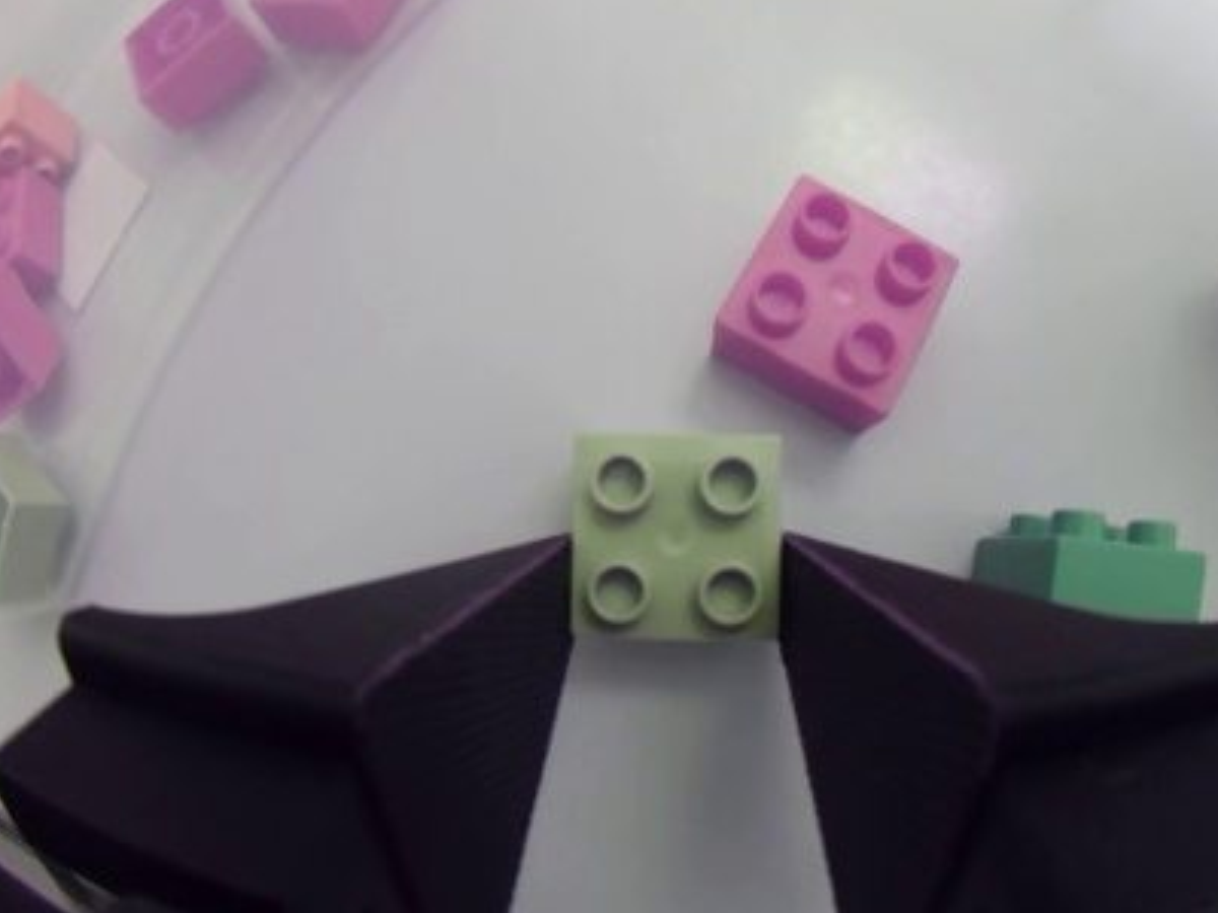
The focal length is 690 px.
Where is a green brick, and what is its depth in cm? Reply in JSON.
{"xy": [674, 491], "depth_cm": 9.8}
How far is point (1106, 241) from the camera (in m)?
0.13
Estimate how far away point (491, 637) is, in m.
0.06
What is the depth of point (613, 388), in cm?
12.5
